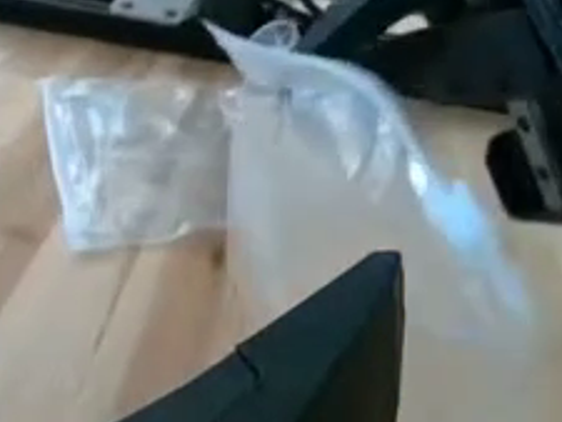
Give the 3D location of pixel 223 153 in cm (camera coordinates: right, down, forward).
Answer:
(-3.1, -3.4, 48.9)

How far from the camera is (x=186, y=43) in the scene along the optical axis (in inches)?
23.38

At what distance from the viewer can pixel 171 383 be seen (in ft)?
1.135

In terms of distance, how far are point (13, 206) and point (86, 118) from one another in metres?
0.090

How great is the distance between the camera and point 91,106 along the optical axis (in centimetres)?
51.5

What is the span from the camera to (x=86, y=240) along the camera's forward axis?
1.353 feet

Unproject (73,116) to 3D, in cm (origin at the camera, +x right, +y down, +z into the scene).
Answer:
(-11.7, -5.7, 50.3)

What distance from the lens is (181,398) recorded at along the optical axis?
0.228ft

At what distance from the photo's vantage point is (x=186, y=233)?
42.6cm

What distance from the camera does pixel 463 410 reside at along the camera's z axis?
0.347 m

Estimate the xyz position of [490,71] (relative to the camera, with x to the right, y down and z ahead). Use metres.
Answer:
(0.064, -0.043, 0.240)

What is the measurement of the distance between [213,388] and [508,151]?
0.243 metres

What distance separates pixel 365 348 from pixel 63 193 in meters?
0.380

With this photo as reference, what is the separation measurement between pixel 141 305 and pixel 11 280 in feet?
0.185

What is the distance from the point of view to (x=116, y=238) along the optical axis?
41.6 centimetres

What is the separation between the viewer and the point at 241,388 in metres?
0.070
